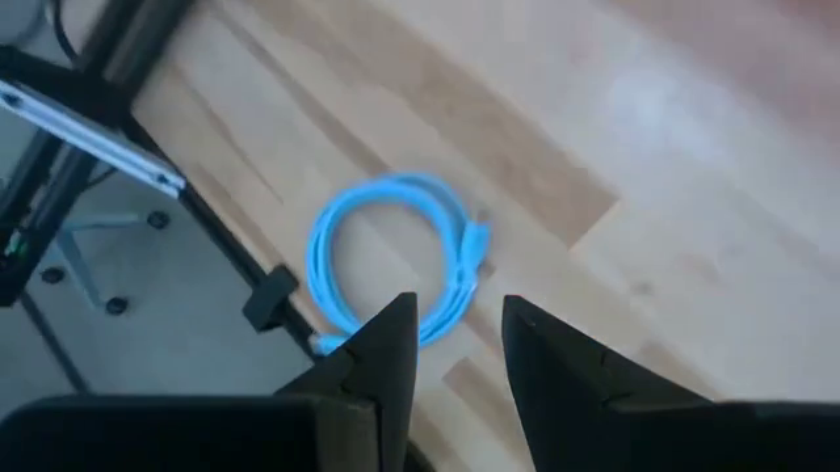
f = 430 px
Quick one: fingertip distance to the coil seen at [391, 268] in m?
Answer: About 0.225 m.
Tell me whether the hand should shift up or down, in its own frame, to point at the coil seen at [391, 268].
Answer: Down.
